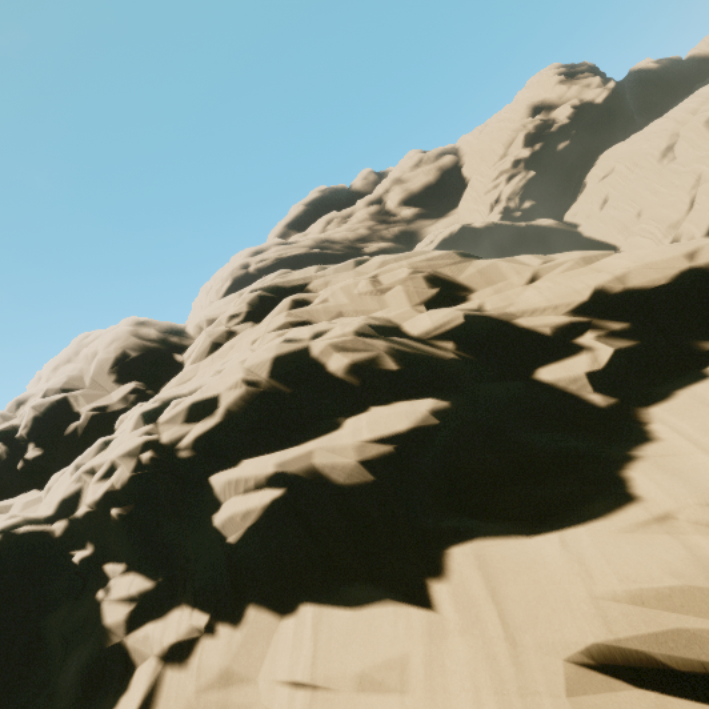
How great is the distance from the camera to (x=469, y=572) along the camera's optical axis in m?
6.98

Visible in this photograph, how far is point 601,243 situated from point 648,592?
192 ft

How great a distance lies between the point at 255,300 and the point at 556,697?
16573mm

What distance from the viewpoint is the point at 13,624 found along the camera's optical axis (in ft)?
35.7

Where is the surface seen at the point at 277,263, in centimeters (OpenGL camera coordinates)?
(-1171, 1386, -6381)

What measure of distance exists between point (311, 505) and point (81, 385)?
15570 millimetres

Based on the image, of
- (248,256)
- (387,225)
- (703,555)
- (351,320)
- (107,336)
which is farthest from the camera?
(387,225)

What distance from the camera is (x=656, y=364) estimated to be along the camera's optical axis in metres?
10.1

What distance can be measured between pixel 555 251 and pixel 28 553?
203 feet

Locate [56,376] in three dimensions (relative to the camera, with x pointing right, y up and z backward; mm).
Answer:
(-15413, -1127, -21331)

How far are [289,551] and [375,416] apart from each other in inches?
132

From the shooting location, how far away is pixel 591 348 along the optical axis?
10.2 meters

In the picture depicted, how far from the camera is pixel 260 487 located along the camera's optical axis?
9.15 m

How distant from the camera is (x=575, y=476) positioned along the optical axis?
26.3ft

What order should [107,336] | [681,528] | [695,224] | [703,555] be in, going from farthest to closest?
[695,224], [107,336], [681,528], [703,555]

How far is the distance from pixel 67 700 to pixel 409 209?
261 feet

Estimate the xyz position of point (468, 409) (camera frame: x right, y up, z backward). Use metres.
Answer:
(2.40, -1.17, -9.21)

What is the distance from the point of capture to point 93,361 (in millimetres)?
20469

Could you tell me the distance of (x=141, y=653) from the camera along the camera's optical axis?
889cm

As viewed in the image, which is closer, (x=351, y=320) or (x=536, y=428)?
(x=536, y=428)

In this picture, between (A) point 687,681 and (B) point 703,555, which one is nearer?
(A) point 687,681

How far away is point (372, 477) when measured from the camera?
27.7 feet

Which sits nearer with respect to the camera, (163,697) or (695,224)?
(163,697)
